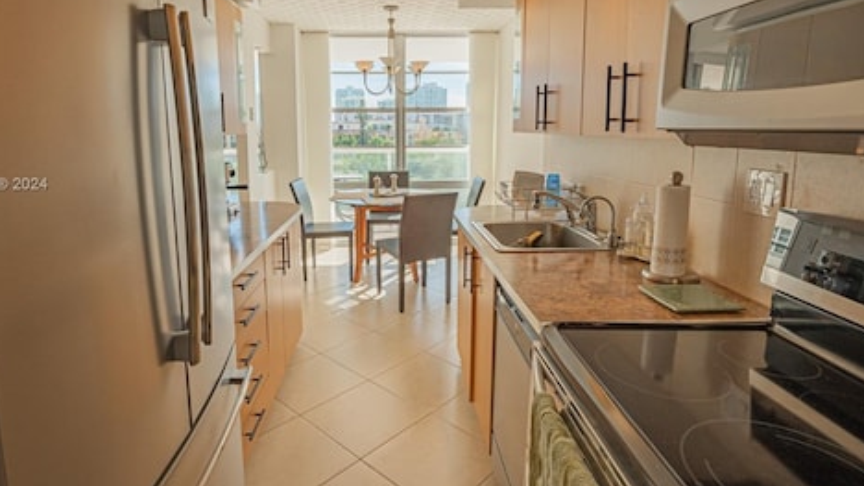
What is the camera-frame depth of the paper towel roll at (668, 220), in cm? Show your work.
Edges: (679, 171), (665, 281)
Real span parallel to the image plane ~ 34.2 cm
Span in the image = sqrt((679 - 665)**2 + (281 - 171)**2) = 111 px
Focal length ~ 480 px
Distance = focal length * real span / span in the image = 480 * 34.2 / 111 = 147.9 cm
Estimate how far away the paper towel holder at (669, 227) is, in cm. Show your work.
Edges: (673, 172), (679, 283)
Real span parallel to the image plane ~ 34.5 cm
Span in the image = sqrt((679 - 673)**2 + (283 - 172)**2) = 111 px
Distance = focal length * real span / span in the image = 480 * 34.5 / 111 = 149.2 cm
